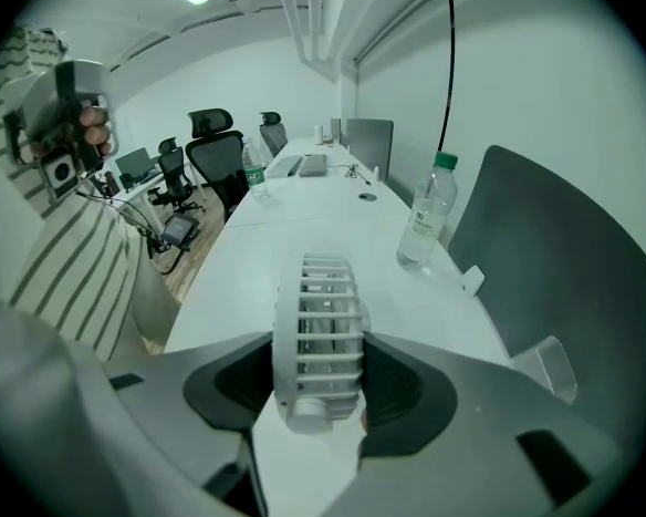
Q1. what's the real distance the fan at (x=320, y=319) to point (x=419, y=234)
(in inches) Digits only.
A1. 10.0

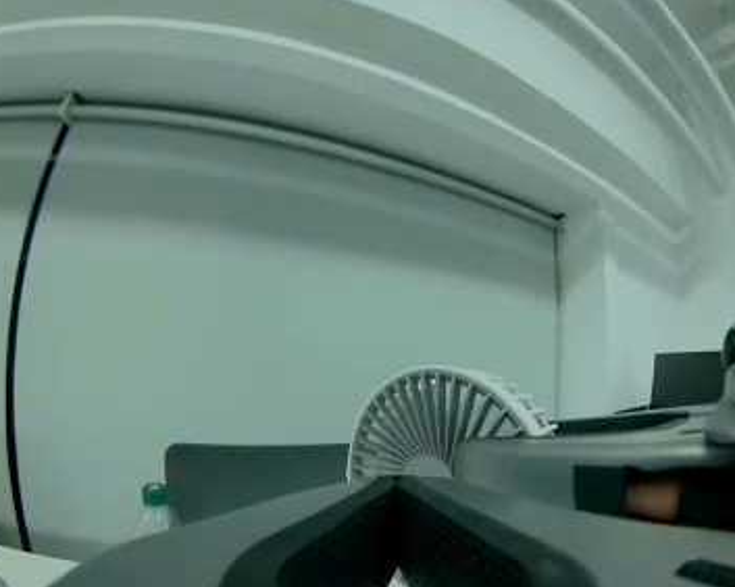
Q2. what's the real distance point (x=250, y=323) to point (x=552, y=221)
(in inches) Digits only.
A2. 47.0

